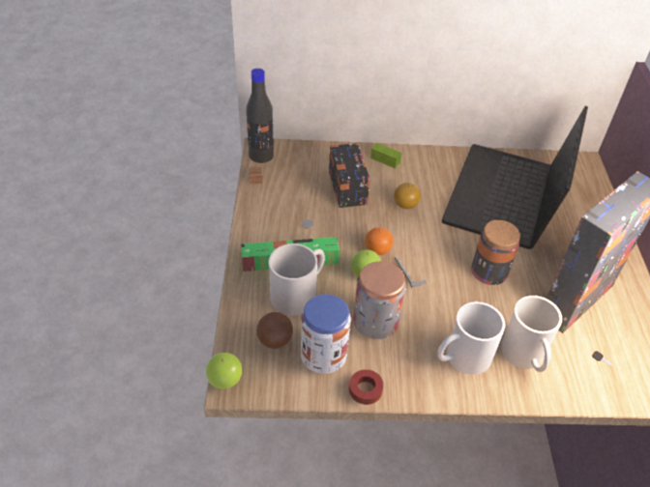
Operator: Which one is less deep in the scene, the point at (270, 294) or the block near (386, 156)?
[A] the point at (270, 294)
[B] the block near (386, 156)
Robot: [A]
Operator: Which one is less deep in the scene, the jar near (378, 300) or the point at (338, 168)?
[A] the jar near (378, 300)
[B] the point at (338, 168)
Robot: [A]
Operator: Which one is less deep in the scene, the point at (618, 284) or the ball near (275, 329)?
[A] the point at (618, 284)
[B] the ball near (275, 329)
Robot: [B]
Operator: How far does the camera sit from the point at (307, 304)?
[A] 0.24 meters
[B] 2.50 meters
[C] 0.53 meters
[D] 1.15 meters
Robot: [D]
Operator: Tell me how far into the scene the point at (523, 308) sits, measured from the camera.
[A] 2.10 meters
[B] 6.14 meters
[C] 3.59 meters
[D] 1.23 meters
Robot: [D]
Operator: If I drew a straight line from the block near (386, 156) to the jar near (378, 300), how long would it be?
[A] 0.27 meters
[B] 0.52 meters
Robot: [B]
